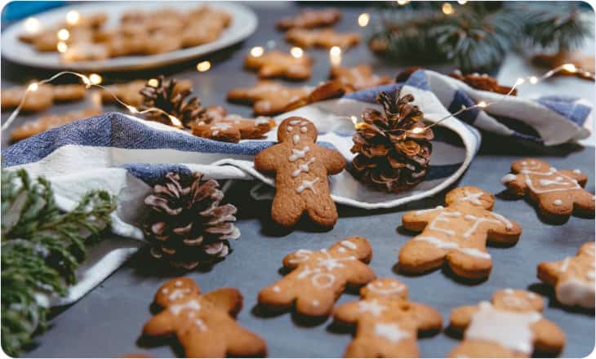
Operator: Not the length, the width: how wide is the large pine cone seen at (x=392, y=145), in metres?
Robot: Around 0.060 m, I'd say.
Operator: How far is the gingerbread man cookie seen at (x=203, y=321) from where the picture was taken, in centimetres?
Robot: The gingerbread man cookie seen at (x=203, y=321) sits about 58.5 cm away.
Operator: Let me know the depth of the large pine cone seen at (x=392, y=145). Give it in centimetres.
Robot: 70.2 cm or so.
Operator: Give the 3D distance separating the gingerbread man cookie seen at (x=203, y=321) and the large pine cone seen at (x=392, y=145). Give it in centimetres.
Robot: It comes to 20.8 cm.
